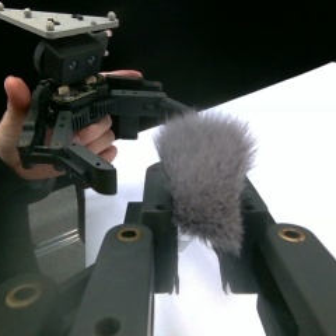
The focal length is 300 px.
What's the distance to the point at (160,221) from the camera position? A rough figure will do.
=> Approximately 8 centimetres.
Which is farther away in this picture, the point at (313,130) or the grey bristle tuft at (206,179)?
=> The point at (313,130).
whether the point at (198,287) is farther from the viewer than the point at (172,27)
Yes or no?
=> No.
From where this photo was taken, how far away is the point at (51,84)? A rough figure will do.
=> Approximately 25 centimetres.
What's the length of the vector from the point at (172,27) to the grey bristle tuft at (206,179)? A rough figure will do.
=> Approximately 103 centimetres.
